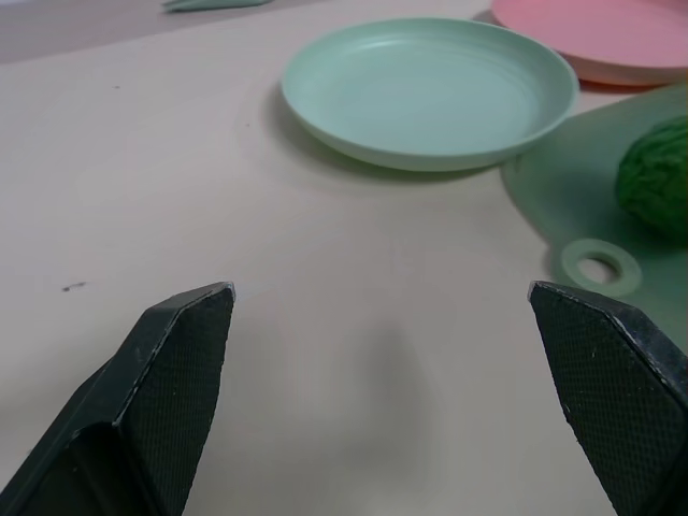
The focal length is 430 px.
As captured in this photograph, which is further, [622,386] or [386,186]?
[386,186]

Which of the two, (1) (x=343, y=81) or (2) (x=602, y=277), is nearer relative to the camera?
(2) (x=602, y=277)

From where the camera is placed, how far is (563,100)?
10.45 inches

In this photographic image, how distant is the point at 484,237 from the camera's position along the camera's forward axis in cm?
21.5

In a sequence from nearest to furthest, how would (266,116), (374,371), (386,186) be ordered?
(374,371)
(386,186)
(266,116)

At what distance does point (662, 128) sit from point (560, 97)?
0.094 m

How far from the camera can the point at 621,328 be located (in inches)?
2.75

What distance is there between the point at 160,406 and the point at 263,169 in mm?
211

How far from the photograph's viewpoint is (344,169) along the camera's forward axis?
25.6 cm

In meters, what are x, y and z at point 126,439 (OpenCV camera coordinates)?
(-0.030, 0.025, 0.058)

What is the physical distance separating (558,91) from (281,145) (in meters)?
0.186

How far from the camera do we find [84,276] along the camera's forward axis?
209mm

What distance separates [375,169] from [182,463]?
0.209 m

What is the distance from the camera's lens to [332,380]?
0.526 feet

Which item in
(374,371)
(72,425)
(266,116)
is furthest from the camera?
(266,116)

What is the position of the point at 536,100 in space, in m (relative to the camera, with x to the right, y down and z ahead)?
(0.133, -0.110, 0.291)

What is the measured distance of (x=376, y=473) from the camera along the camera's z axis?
13.5cm

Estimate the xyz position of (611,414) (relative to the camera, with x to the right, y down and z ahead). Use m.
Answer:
(0.045, 0.026, 0.071)

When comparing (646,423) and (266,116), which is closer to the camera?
(646,423)

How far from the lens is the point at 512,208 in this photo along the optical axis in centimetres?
22.8

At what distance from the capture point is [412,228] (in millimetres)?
221

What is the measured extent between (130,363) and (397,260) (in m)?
0.155

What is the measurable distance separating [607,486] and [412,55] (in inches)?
13.54
